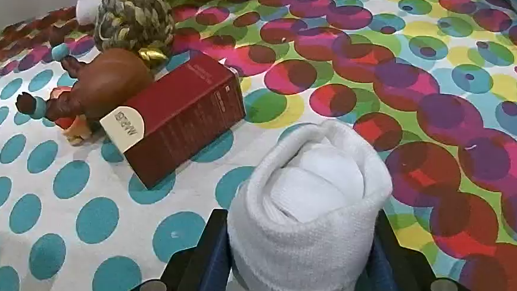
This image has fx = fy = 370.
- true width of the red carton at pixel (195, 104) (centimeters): 4
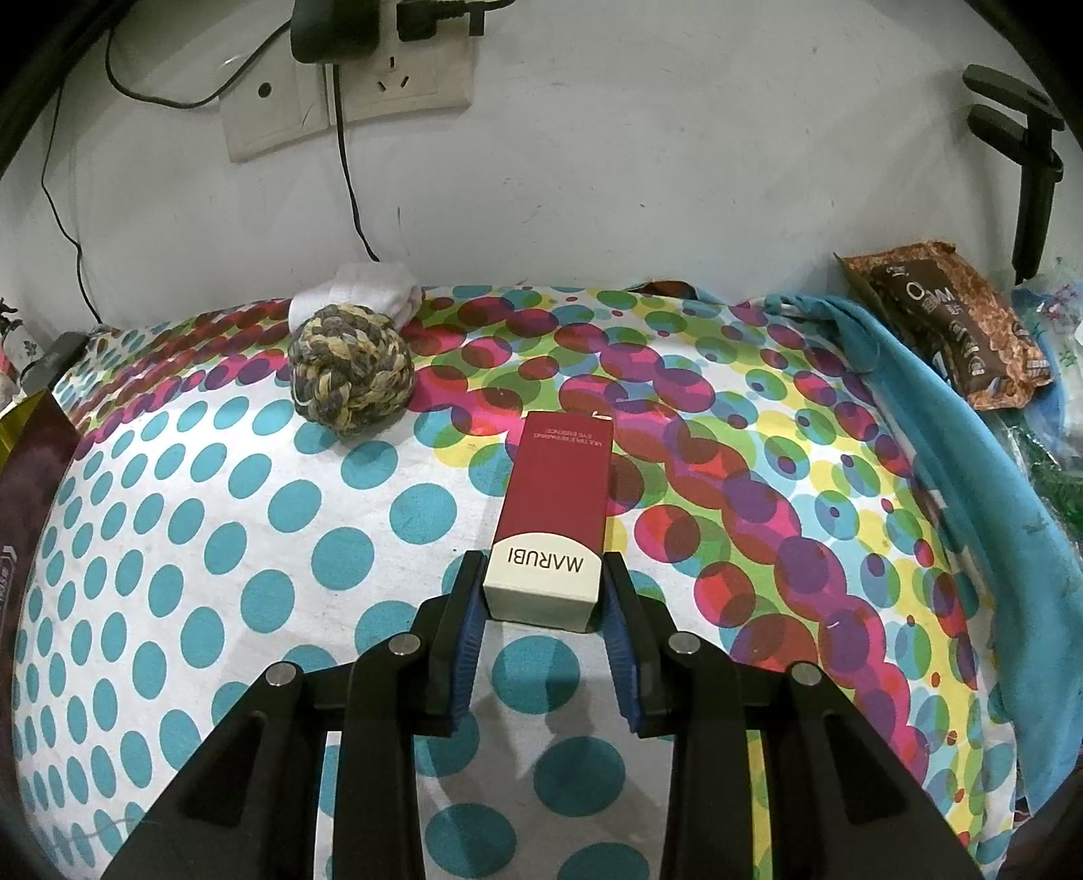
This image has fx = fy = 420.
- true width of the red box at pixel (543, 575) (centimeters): 3
